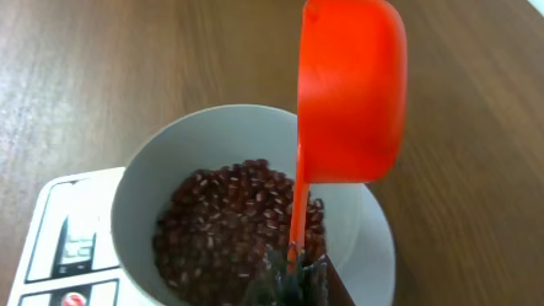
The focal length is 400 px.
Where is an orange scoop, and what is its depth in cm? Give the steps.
Position in the image: (351, 55)
Endpoints: (299, 126), (401, 132)
Size in the image = sqrt((401 - 299)^2 + (132 - 126)^2) = 102 px
Real size ≈ 2.6 cm
Depth = focal length * real size / size in the image = 400 * 2.6 / 102 = 10.2 cm
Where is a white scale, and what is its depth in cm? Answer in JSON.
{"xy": [76, 305], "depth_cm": 22.1}
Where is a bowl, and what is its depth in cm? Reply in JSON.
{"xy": [221, 135], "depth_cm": 24.0}
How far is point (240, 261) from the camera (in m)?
0.21
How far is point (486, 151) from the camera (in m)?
0.34
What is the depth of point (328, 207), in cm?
23.7
